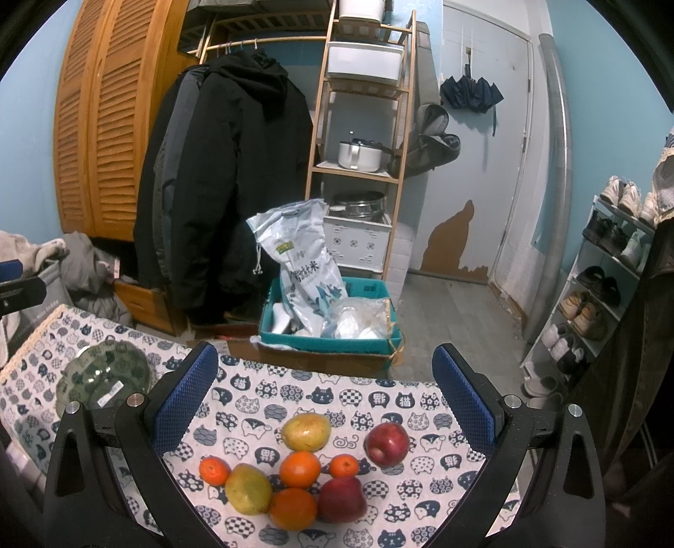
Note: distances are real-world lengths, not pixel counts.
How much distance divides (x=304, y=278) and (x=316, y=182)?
1.356 feet

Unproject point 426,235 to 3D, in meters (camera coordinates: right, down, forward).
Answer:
(0.671, -0.246, 1.635)

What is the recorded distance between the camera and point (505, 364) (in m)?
1.005

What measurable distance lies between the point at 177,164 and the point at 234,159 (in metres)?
0.161

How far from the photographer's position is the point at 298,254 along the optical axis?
0.679 m

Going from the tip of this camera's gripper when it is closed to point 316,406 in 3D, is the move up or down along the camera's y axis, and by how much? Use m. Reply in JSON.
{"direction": "down", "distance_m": 0.202}

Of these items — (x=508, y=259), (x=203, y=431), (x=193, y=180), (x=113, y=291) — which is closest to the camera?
(x=203, y=431)

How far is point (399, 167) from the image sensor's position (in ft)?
2.552

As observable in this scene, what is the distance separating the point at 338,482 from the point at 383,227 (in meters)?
0.696

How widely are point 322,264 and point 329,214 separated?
232 millimetres

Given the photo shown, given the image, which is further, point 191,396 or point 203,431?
point 203,431

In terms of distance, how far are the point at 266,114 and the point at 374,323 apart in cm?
70.6

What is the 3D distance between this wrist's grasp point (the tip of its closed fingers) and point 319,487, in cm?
32.6

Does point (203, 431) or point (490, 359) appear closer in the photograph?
point (203, 431)

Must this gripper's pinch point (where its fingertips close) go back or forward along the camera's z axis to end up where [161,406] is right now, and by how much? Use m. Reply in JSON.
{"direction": "back", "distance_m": 0.067}

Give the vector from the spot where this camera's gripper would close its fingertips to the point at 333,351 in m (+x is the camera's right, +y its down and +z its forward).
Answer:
(0.017, 0.156, 0.489)

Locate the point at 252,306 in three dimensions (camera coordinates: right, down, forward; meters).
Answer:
(-0.301, 0.137, 1.035)

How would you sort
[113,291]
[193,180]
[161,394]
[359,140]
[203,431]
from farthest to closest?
[113,291] > [359,140] > [193,180] > [203,431] > [161,394]

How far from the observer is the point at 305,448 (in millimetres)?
315

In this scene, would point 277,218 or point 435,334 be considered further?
point 435,334

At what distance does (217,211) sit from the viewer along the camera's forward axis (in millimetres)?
619

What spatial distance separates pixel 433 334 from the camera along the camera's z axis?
120.3 cm

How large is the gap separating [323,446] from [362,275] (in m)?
0.621

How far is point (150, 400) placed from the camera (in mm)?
63

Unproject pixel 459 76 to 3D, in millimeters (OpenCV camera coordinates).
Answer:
(822, -1201, 1097)

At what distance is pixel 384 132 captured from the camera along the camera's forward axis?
0.955 m

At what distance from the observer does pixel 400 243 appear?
3.868ft
